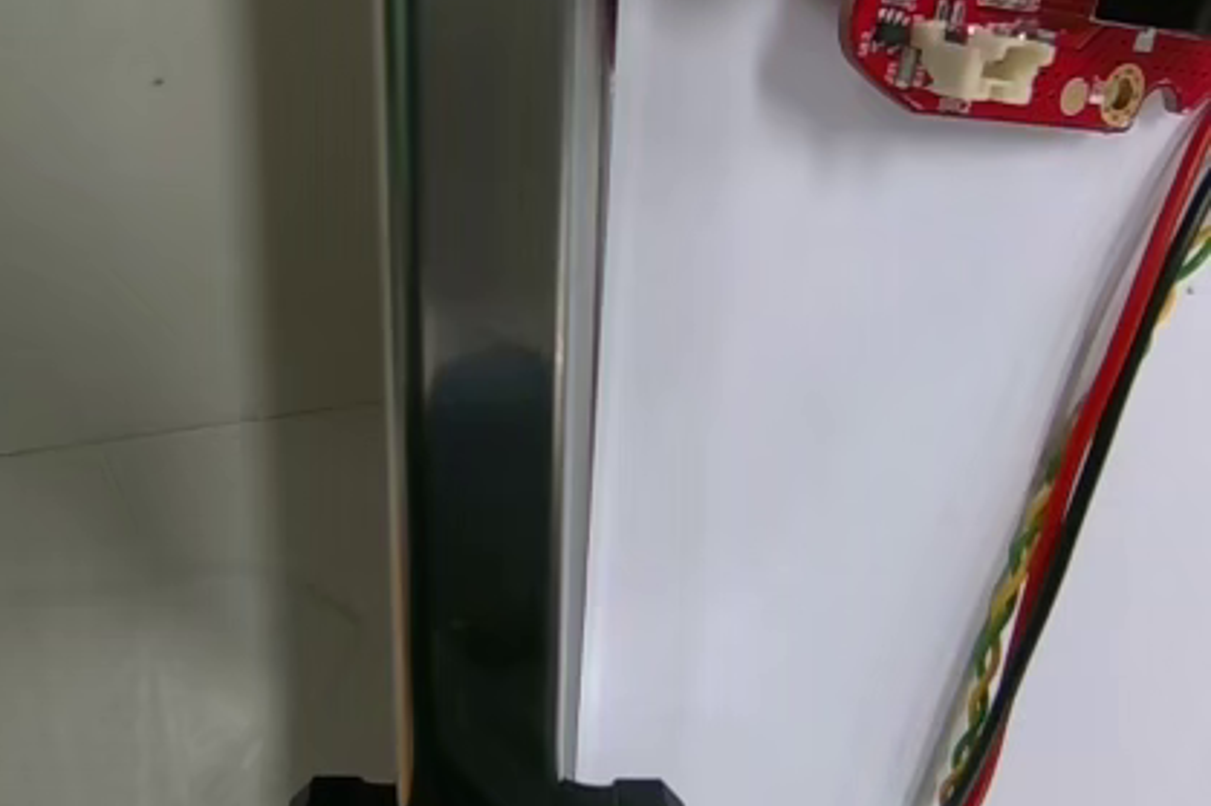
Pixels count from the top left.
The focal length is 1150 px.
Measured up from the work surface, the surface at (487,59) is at 3.1 centimeters.
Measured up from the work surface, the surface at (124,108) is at 0.0 centimeters.
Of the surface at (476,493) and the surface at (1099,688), the surface at (1099,688) is lower.
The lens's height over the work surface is 9.8 centimeters.
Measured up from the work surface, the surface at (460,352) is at 3.2 centimeters.
